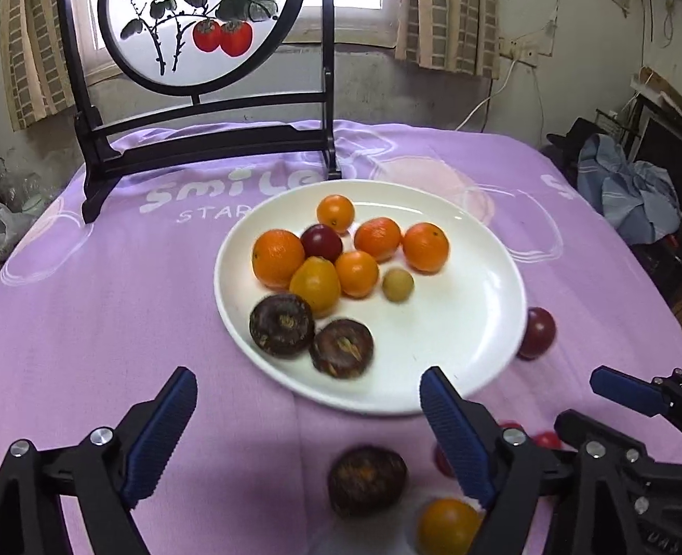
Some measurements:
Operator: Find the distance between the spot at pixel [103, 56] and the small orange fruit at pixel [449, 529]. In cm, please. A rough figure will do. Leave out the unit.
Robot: 130
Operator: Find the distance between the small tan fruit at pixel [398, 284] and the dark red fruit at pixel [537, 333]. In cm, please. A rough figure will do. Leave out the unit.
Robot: 12
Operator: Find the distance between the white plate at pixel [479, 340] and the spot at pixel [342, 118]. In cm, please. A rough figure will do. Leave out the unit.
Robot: 96
